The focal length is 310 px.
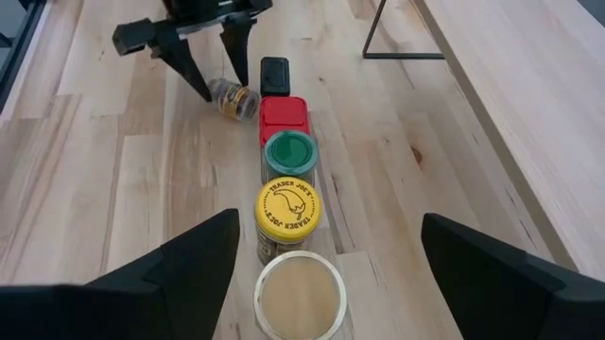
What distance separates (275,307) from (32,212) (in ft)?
0.95

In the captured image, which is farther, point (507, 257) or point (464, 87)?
point (464, 87)

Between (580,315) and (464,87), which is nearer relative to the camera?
(580,315)

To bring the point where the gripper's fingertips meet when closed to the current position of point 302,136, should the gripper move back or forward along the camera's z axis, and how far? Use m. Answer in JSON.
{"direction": "forward", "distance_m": 0.148}

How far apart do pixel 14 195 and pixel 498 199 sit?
54.5cm

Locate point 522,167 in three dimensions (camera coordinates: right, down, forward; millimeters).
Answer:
(156, -4, 216)

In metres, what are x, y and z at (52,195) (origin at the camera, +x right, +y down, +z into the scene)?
(-0.265, 0.024, 0.319)

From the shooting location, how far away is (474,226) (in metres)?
0.35

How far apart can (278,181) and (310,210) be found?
32 mm

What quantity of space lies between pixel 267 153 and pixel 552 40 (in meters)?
0.31

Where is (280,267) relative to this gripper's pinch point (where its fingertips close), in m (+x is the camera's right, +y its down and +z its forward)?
(-0.026, 0.044, 0.090)

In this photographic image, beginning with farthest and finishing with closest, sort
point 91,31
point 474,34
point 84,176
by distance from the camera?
1. point 91,31
2. point 84,176
3. point 474,34

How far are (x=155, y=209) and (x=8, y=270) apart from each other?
13.2 centimetres

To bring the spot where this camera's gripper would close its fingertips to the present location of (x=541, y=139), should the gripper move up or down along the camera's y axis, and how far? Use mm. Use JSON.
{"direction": "up", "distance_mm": 44}

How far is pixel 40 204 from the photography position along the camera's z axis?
312mm

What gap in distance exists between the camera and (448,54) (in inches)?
11.11

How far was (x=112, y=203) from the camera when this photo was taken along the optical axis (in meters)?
0.32

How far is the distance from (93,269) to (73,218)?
62mm

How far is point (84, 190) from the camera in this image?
325 mm

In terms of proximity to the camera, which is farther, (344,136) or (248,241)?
(344,136)

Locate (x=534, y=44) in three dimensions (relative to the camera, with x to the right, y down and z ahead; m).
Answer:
(0.225, -0.125, 0.295)

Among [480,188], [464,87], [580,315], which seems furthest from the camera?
[480,188]

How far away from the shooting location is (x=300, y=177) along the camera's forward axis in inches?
9.57

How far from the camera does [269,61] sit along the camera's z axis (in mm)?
338

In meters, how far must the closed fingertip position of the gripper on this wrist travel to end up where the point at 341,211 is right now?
0.24

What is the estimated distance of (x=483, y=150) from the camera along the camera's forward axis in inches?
16.26

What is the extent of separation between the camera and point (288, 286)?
195 millimetres
